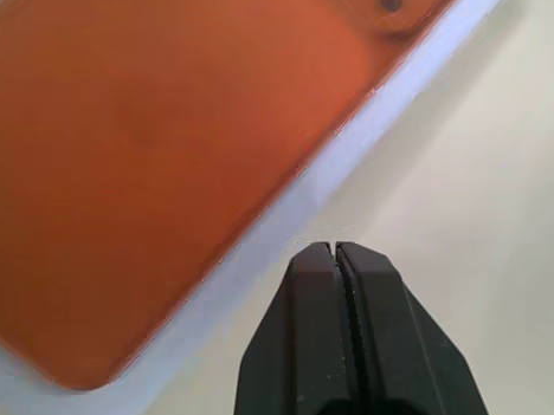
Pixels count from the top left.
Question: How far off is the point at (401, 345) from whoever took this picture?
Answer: Around 6 cm

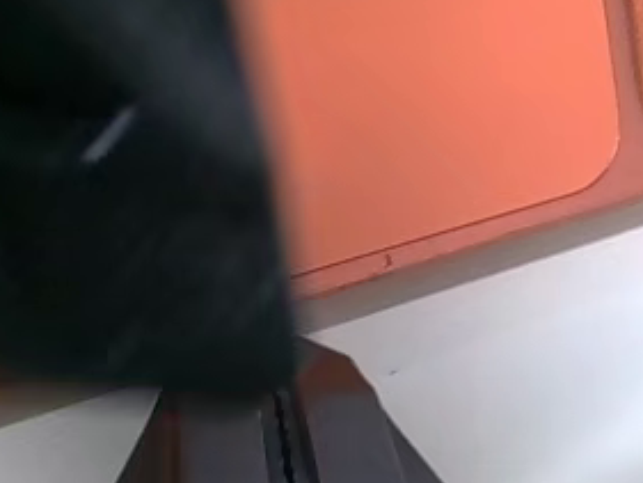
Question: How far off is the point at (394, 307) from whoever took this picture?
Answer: Around 11 cm

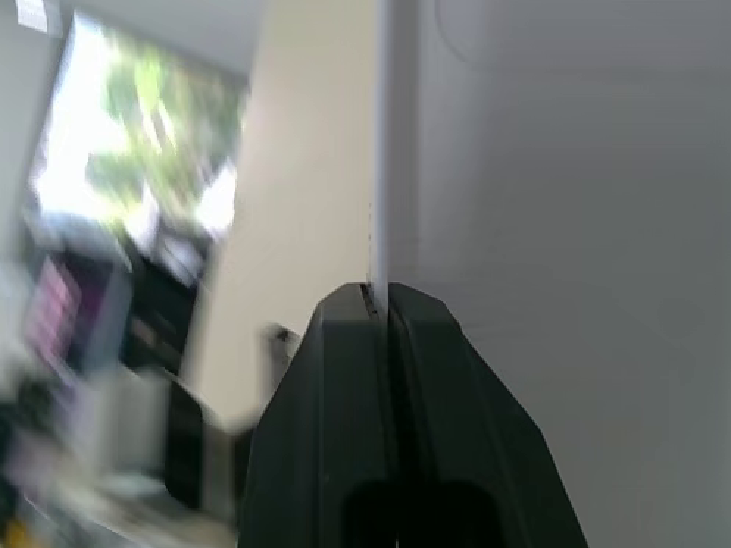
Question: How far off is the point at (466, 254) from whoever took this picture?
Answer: Around 11 cm

